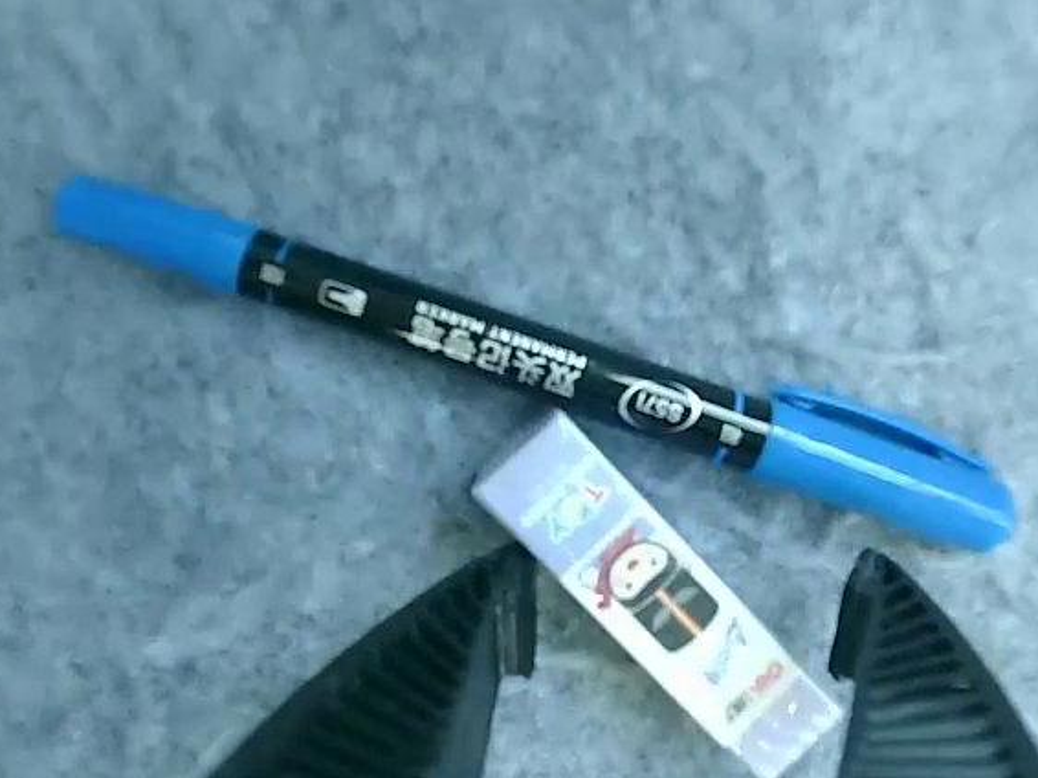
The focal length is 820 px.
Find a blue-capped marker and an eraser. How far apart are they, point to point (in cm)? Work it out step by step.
Blue-capped marker: pixel (519, 366), depth ≈ 11.8 cm
Eraser: pixel (657, 597), depth ≈ 11.6 cm
Difference in the image plane ≈ 3.8 cm
Depth difference = 11.8 − 11.6 = 0.2 cm
Distance = √(difference in the image plane² + depth difference²) = √(3.8² + 0.2²) = 3.8 cm
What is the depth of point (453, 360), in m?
0.119
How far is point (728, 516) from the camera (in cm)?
13.1
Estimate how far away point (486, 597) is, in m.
0.111
